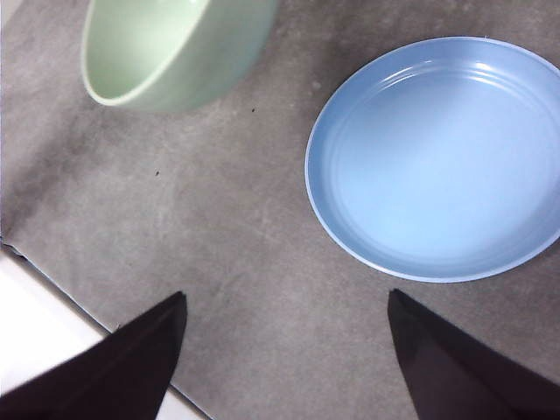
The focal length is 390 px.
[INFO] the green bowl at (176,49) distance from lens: 192 millimetres
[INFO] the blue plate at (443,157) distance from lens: 312 millimetres
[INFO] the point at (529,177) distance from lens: 284 millimetres
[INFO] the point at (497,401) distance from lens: 69 millimetres
